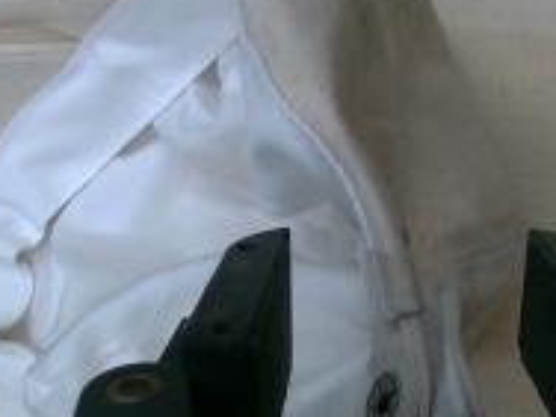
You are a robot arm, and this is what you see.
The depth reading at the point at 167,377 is 71 mm.
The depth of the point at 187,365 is 73 mm.
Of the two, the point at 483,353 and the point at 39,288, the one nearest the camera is the point at 483,353.
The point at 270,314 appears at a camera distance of 83 mm.
